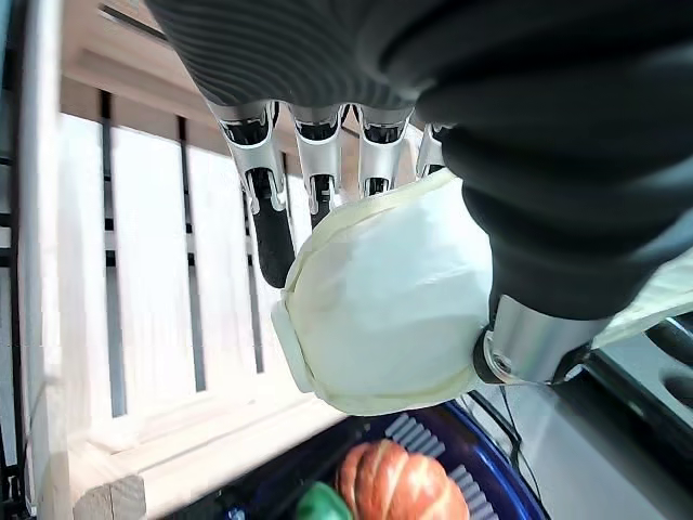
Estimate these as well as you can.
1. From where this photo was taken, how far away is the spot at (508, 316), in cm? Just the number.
8.6
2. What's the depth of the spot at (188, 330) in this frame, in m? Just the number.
0.382
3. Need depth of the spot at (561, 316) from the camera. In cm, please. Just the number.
7.6
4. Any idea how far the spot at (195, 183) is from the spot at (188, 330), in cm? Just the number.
17.6
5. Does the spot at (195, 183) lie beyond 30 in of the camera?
Nope.
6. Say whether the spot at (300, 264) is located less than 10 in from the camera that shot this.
Yep.
